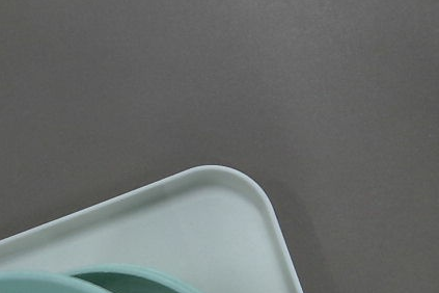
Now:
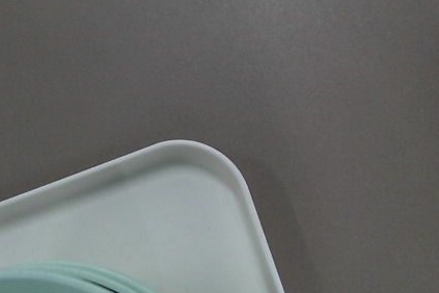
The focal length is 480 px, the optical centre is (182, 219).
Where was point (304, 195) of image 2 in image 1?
[323, 213]
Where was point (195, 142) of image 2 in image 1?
[225, 167]
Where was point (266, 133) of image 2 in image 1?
[287, 157]
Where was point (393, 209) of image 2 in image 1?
[404, 225]
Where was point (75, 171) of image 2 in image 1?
[117, 193]
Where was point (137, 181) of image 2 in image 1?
[173, 201]
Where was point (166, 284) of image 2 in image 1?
[199, 292]
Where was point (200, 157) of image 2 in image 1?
[229, 180]
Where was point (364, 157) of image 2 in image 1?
[377, 178]
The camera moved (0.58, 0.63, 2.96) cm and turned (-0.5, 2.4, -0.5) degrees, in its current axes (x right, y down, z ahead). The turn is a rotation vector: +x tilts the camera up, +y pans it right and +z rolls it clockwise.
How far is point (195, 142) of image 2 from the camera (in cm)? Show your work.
Same point in image 1: (225, 167)
Lens distortion: small
With the camera's turn undone = (225, 167) rotated by (0.5, -2.4, 0.5) degrees = (205, 163)
Disparity in y = 163 - 142 = 21 px
Pixels from centre = 163 - 219 = -56 px
Depth = (focal length * move down - pixels from centre * move ahead) / disparity = (480 * 0.63 - (-56) * 2.96) / 21 = (302.4 - (-165.76)) / 21 = 468.16 / 21 = 22.3 cm
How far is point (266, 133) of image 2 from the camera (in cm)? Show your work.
Same point in image 1: (287, 157)
Lens distortion: small
With the camera's turn undone = (287, 157) rotated by (0.5, -2.4, 0.5) degrees = (267, 154)
Disparity in y = 154 - 133 = 21 px
Pixels from centre = 154 - 219 = -65 px
Depth = (focal length * move down - pixels from centre * move ahead) / disparity = (480 * 0.63 - (-65) * 2.96) / 21 = (302.4 - (-192.4)) / 21 = 494.8 / 21 = 23.6 cm
